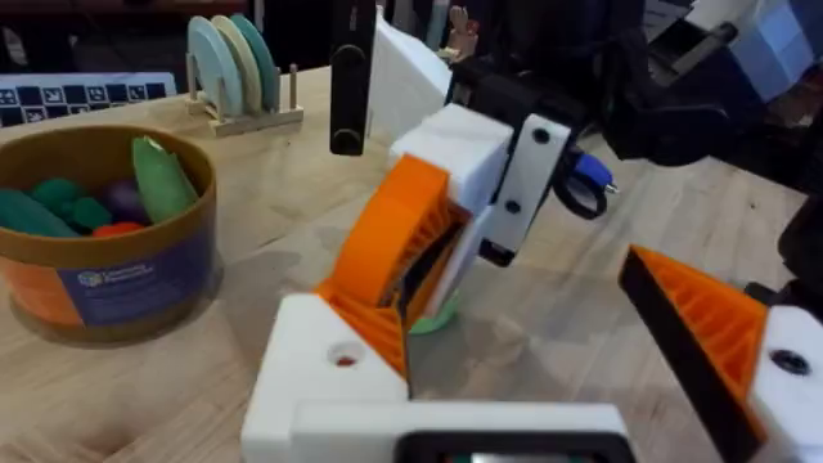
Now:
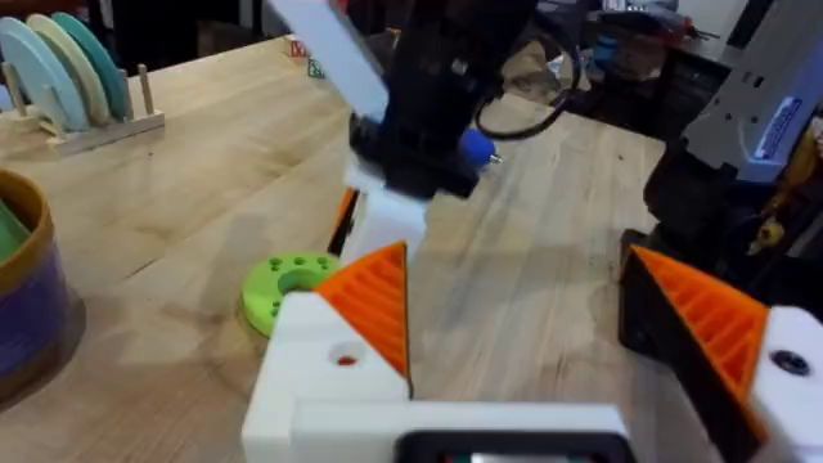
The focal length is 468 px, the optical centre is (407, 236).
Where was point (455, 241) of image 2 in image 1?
[559, 264]
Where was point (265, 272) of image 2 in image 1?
hidden
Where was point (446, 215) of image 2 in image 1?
[554, 238]
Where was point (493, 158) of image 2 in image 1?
[608, 188]
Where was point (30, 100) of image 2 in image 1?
[201, 87]
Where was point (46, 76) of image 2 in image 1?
[219, 67]
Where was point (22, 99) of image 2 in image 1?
[195, 85]
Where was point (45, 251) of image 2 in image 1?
[209, 211]
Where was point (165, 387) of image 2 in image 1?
hidden
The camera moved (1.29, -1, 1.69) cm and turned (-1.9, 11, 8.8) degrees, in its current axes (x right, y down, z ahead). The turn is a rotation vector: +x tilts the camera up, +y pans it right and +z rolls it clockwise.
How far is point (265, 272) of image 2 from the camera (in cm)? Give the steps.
Match in image 1: hidden, so can't triangulate
Depth by eye ≈ 37.4 cm
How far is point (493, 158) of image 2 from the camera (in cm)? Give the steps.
Match in image 1: (608, 188)
Lens distortion: small
With the camera's turn undone = (608, 188) rotated by (1.9, -11, -8.8) degrees = (499, 154)
Shift in x = 499 − 493 = 6 px, too small to triangulate
Depth by eye ≈ 66.7 cm
